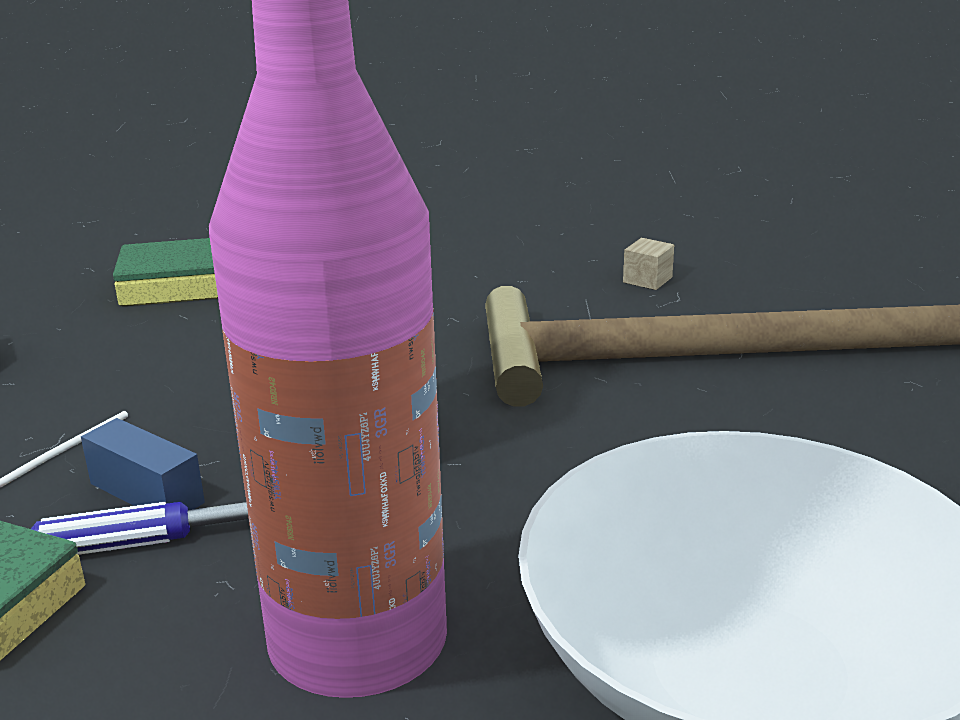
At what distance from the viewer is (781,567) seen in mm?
495

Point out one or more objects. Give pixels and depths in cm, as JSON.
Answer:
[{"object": "screwdriver", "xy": [136, 525], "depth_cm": 52.7}, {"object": "hammer", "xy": [693, 336], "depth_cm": 68.0}]

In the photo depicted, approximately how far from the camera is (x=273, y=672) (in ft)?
1.51

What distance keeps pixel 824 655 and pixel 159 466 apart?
0.31 m

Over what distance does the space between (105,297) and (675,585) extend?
18.87 inches

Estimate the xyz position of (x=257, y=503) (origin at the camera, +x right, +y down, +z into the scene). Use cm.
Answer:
(-8.2, 5.3, 41.9)

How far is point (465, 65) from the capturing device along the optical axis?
1.38m

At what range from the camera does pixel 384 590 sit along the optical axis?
42.6cm

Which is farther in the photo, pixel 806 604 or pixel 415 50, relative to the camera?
pixel 415 50

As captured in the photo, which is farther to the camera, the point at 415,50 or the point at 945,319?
the point at 415,50

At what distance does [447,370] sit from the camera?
686 millimetres

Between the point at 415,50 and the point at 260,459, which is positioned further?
the point at 415,50

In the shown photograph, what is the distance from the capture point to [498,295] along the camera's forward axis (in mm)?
721

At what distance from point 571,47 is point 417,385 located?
114.1cm

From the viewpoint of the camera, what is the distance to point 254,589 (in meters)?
0.51

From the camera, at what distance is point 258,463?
40.7cm

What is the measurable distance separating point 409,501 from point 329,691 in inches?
3.54

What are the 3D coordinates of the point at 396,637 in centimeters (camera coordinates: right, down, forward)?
(-3.2, 10.8, 44.0)
